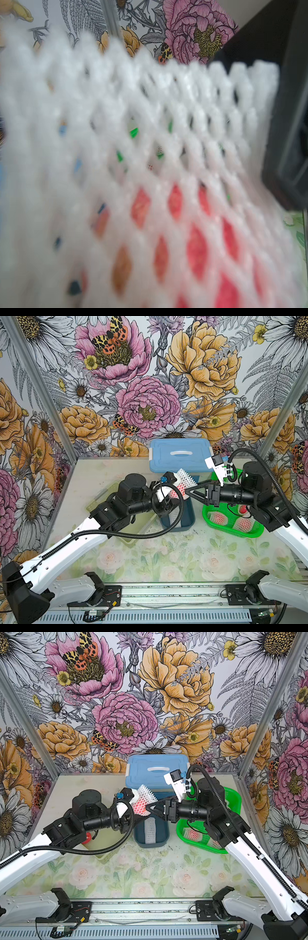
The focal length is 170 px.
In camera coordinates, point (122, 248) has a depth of 6 centimeters.
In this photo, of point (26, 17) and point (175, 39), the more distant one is point (175, 39).
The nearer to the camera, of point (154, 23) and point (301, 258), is point (301, 258).
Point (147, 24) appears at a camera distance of 63 centimeters.
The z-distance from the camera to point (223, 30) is 51 centimeters.
